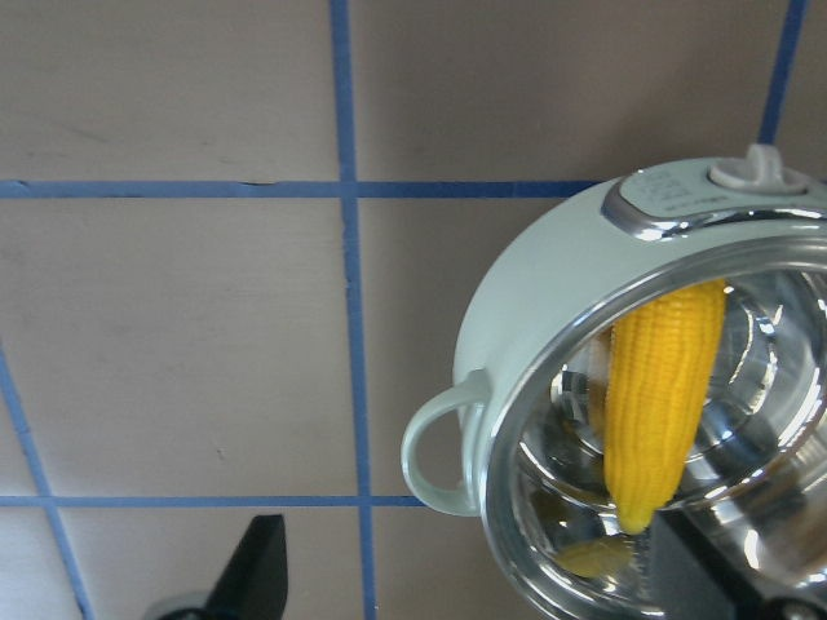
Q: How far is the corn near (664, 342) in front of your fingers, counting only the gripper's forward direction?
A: For the fingertips to be even with the corn near (664, 342), the arm must advance 130 millimetres.
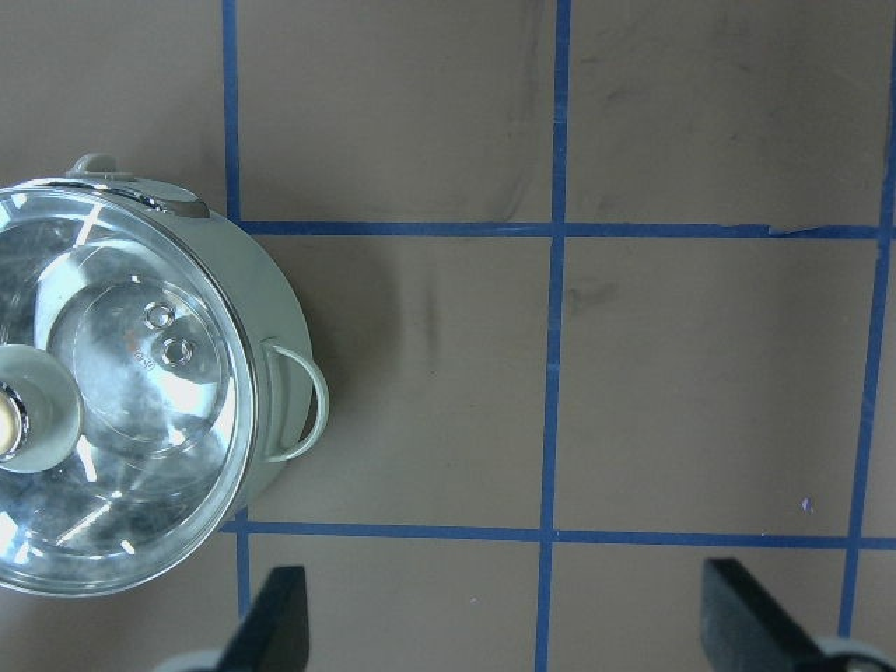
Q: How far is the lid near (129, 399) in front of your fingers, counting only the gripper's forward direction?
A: For the fingertips to be even with the lid near (129, 399), the arm must advance 289 millimetres.
